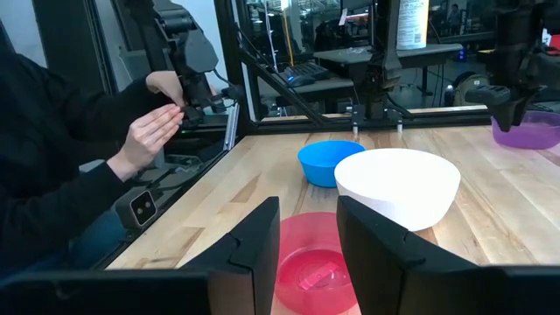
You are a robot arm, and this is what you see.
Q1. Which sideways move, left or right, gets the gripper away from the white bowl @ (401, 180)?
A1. left

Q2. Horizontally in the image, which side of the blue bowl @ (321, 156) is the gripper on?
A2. left

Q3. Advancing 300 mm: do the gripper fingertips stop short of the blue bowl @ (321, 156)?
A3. Yes.

